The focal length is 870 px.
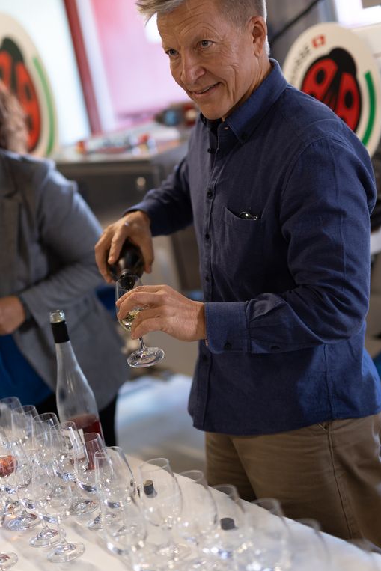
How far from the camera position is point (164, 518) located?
4.35 feet

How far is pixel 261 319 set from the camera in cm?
155

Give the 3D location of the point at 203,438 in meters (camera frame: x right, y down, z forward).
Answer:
(0.06, 0.76, 4.35)

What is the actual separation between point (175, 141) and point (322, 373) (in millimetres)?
2577

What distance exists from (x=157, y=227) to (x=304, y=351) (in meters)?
0.62

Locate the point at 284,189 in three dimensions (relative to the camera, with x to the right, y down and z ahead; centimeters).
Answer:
(17, -17, 158)

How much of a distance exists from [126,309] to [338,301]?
375 millimetres

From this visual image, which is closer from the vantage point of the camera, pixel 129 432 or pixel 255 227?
pixel 255 227

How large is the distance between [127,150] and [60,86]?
2592mm

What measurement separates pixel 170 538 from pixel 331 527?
1.83 feet

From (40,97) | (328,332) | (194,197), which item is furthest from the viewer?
(40,97)

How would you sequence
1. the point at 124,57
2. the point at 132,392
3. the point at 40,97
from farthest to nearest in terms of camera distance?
the point at 124,57
the point at 132,392
the point at 40,97

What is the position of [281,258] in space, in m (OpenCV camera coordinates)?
(0.17, -0.05, 1.67)

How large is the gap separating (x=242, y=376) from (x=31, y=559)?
530mm

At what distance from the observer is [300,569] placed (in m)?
1.15

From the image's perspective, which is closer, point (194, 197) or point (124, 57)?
point (194, 197)

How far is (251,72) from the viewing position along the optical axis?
1.67 metres

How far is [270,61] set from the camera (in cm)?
172

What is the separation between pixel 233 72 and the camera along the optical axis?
163 centimetres

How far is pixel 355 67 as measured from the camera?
268 centimetres

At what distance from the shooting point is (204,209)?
71.8 inches

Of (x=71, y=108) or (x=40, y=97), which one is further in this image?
(x=71, y=108)

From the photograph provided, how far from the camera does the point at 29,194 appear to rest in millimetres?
2531
